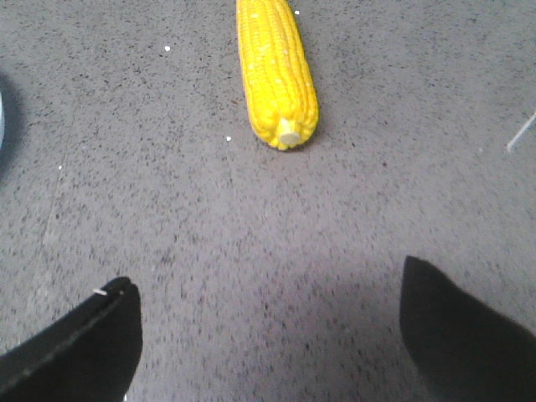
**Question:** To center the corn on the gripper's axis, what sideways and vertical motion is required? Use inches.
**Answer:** Right: 0.1 inches and up: 1.8 inches

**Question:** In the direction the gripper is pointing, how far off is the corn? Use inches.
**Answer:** 7.7 inches

